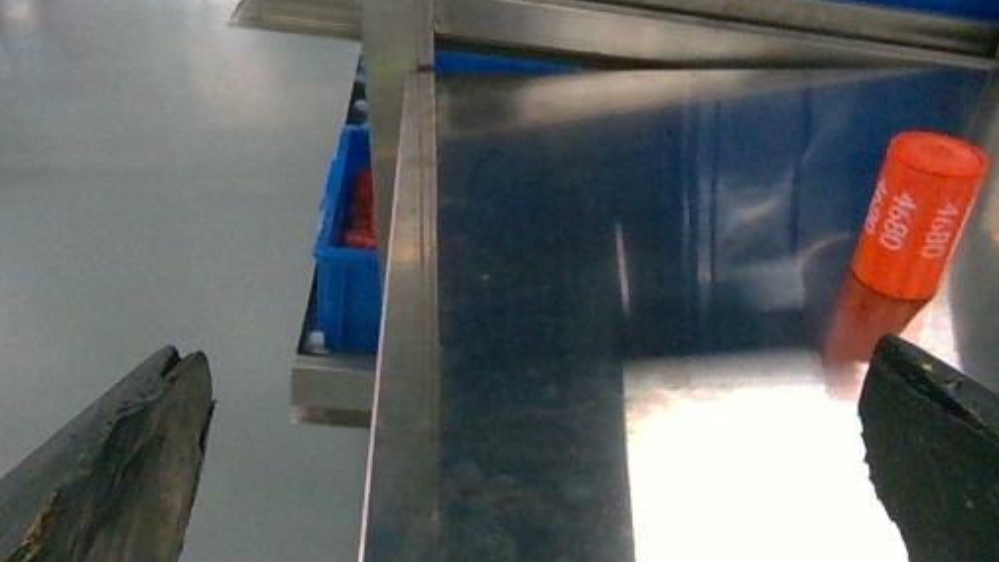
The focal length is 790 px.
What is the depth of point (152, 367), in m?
0.093
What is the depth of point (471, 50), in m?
0.754
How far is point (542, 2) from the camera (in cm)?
72.3
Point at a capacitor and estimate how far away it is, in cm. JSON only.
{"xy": [917, 213], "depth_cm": 41.4}
